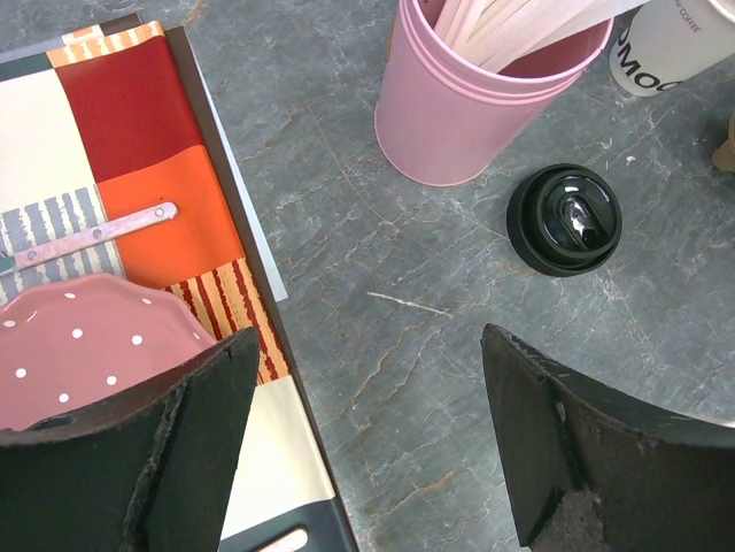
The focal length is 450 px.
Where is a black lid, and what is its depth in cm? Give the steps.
Location: (565, 221)
Edges: (510, 238), (616, 202)
Size in the image = √((616 − 510)² + (238 − 202)²) = 112 px
Real size ≈ 8.6 cm
Depth = focal length × real size / size in the image = 450 × 8.6 / 112 = 34.6 cm
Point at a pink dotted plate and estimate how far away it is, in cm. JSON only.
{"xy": [83, 339], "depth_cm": 31.4}
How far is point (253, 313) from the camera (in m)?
0.328
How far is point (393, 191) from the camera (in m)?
0.361
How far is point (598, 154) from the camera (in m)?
0.384
